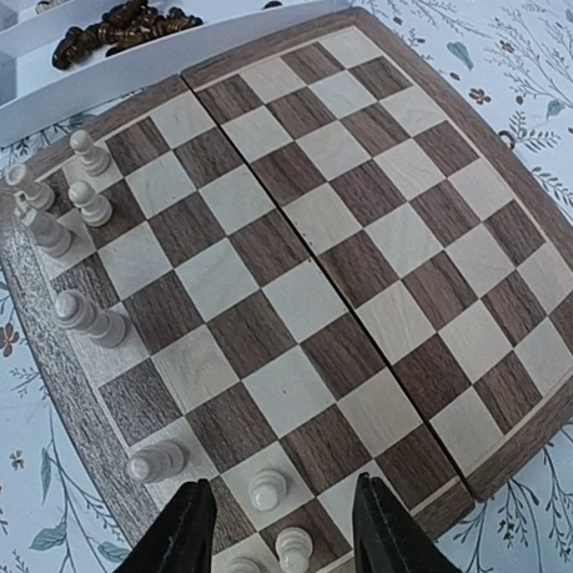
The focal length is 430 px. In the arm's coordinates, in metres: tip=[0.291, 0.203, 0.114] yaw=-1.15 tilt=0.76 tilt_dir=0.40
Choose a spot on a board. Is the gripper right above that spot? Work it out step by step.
Board: at (355, 292)
Going straight down, the gripper lands at: (278, 462)
Error right in the image ~ 0.038 m
Error up in the image ~ 0.074 m
Image right, in the arm's axes = (cos(yaw), sin(yaw)) = (cos(-1.15), sin(-1.15)) = (0.408, -0.913)
Image up, in the arm's axes = (-sin(yaw), cos(yaw)) = (0.913, 0.408)
Move = error right * image right + error up * image up = 0.038 * (0.408, -0.913) + 0.074 * (0.913, 0.408) = (0.083, -0.005) m
New position = tip + move = (0.291, 0.203) + (0.083, -0.005) = (0.374, 0.198) m
Length of the move = sqrt(0.083**2 + (-0.005)**2) = 0.083 m
Lined up (within 0.02 m)? 0.083 >= 0.02, so no
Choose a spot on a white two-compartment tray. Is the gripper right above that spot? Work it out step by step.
White two-compartment tray: at (25, 80)
Going straight down, the gripper lands at: (278, 462)
Error right in the image ~ -0.191 m
Error up in the image ~ 0.257 m
Image right, in the arm's axes = (cos(yaw), sin(yaw)) = (cos(-1.15), sin(-1.15)) = (0.408, -0.913)
Image up, in the arm's axes = (-sin(yaw), cos(yaw)) = (0.913, 0.408)
Move = error right * image right + error up * image up = -0.191 * (0.408, -0.913) + 0.257 * (0.913, 0.408) = (0.157, 0.279) m
New position = tip + move = (0.291, 0.203) + (0.157, 0.279) = (0.448, 0.482) m
Length of the move = sqrt(0.157**2 + 0.279**2) = 0.320 m
Lined up (within 0.02 m)? 0.320 >= 0.02, so no
